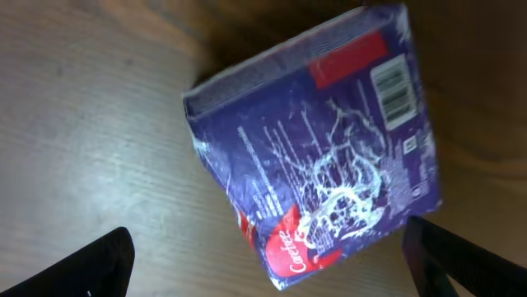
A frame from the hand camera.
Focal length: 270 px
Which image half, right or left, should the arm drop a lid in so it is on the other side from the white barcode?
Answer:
Left.
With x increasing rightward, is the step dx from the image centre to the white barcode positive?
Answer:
Yes.
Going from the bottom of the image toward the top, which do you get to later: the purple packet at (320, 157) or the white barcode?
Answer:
The white barcode.
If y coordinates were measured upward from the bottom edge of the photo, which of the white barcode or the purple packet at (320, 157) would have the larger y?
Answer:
The white barcode.
